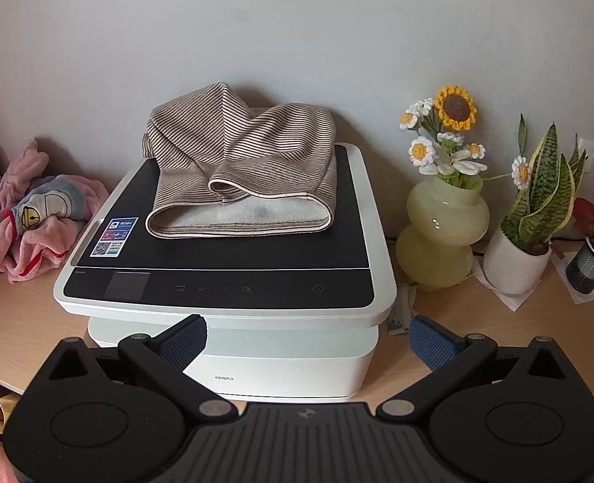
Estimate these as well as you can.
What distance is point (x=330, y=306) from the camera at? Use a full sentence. The range from the camera to point (x=330, y=306) is 0.248 meters.
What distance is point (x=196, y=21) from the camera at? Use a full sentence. The range from the camera to point (x=196, y=21) is 0.348 meters.
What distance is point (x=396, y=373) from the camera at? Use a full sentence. The range from the camera to point (x=396, y=373) is 0.398 meters.
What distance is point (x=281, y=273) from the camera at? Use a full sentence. The range from the camera to point (x=281, y=273) is 0.278 meters.
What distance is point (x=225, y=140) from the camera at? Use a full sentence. The range from the camera to point (x=225, y=140) is 0.418 meters.
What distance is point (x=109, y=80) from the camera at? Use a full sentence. The range from the camera to point (x=109, y=80) is 0.395 meters.
